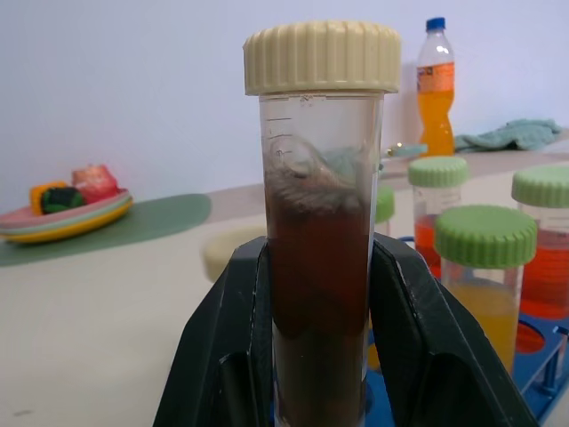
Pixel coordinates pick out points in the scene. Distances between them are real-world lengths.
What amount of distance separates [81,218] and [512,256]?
21.55 inches

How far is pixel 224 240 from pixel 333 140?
0.087m

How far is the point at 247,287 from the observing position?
7.0 cm

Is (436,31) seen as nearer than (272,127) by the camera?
No

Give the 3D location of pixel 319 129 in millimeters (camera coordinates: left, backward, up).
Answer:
(-7, -69, 17)

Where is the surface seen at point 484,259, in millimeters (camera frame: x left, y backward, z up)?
(-70, -122, -15)

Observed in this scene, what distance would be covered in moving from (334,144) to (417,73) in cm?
64.5

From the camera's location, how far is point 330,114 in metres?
0.068

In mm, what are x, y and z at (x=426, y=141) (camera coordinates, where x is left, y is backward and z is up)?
(-264, -647, 137)

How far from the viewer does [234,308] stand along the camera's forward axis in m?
0.065

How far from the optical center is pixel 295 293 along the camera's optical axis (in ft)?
0.264

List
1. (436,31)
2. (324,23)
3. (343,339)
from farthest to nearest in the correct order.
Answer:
1. (436,31)
2. (343,339)
3. (324,23)

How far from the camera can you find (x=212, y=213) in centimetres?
55.9

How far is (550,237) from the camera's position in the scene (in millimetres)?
170

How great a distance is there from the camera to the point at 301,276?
7.9 cm

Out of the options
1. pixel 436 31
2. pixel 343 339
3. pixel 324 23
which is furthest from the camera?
pixel 436 31

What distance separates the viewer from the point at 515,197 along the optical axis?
0.178 m

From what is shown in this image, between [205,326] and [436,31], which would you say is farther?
[436,31]

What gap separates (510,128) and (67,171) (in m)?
0.865

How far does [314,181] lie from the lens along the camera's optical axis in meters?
0.072

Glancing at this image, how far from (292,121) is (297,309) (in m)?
0.042

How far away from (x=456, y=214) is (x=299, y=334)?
3.57 inches
